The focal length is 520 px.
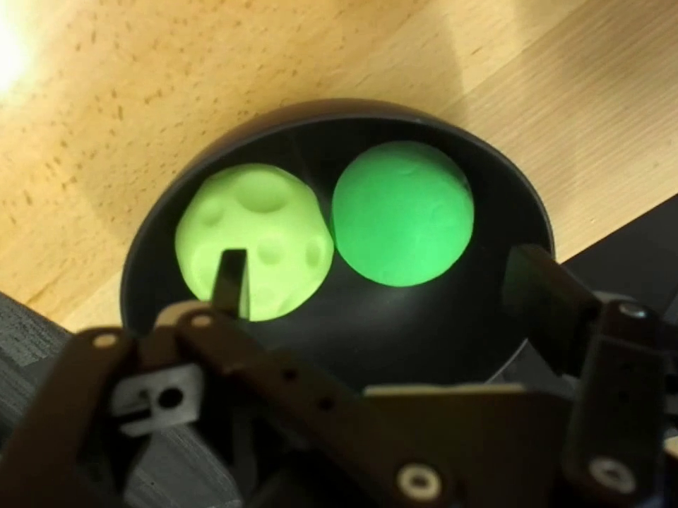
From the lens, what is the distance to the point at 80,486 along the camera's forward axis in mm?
70

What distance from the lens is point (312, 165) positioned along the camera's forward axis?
23.0 cm

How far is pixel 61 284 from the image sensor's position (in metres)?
0.253

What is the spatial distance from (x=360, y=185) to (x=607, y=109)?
0.127 metres

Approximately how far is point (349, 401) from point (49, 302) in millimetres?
233

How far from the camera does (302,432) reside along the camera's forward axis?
0.076m

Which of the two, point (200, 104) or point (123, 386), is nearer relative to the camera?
point (123, 386)

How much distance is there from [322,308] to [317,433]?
199mm

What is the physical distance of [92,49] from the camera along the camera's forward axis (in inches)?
7.55

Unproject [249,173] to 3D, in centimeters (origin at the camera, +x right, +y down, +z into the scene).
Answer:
(-3.5, -3.1, 19.8)

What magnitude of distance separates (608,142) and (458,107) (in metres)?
0.079

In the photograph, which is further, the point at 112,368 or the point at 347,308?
the point at 347,308

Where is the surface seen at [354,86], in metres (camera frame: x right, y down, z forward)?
(0.006, -0.070, 0.218)

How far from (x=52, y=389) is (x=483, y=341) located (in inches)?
7.31

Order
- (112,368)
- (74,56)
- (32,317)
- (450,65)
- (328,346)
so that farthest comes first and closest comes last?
(32,317), (328,346), (450,65), (74,56), (112,368)

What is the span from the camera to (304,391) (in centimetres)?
8.4

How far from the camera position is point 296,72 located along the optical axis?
0.210 m

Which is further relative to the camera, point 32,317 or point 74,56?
point 32,317

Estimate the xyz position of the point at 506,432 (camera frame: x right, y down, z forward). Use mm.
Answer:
(27, 29, 86)

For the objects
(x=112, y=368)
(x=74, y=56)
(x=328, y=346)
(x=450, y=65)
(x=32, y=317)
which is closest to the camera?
(x=112, y=368)

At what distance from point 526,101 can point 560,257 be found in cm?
10.0

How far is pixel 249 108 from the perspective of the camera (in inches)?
8.49

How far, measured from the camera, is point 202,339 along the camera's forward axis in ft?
0.338
